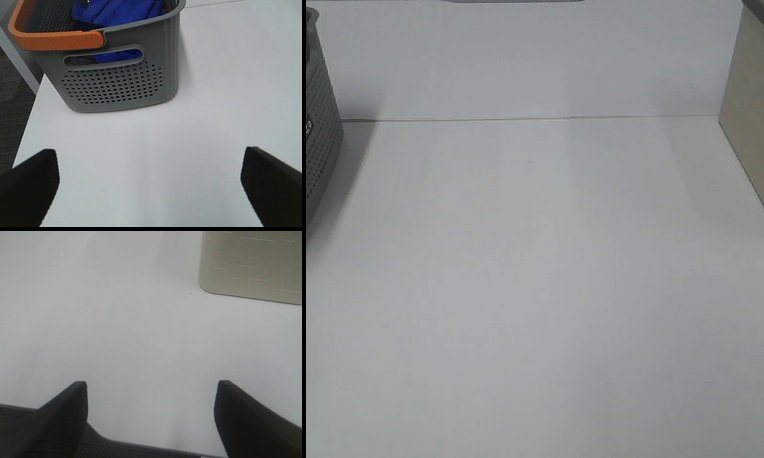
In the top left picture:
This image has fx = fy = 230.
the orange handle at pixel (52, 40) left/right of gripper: Left.
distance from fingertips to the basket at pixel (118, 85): 29.0 centimetres.
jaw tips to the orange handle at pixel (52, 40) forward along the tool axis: 22.3 centimetres.
